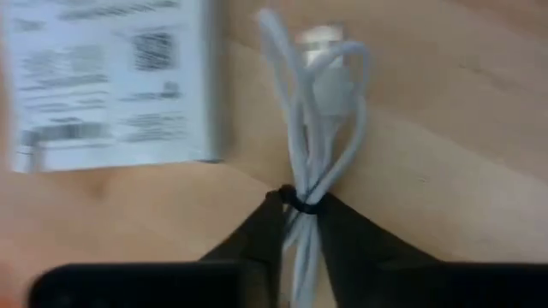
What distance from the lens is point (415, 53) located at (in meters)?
0.102

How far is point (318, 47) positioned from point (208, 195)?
0.072m

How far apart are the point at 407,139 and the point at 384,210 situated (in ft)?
0.092

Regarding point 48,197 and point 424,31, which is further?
point 48,197

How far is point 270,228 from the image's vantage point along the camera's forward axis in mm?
74

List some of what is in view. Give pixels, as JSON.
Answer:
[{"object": "small whitish cable", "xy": [318, 111]}]

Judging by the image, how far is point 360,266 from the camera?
0.063 metres

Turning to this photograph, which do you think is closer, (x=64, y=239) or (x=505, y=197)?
(x=505, y=197)

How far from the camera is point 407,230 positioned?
0.104 m

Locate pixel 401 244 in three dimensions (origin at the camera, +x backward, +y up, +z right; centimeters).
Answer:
(-6.5, -2.1, 3.0)

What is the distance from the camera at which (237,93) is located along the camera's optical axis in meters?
0.108

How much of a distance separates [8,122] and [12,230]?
52 millimetres

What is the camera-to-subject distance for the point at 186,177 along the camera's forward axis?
11.5 centimetres

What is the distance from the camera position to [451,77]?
0.331ft

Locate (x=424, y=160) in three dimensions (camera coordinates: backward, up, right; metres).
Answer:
(-0.103, -0.001, 0.055)

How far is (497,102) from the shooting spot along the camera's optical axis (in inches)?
3.90

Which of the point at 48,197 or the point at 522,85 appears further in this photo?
the point at 48,197

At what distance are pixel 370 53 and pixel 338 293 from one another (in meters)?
0.083
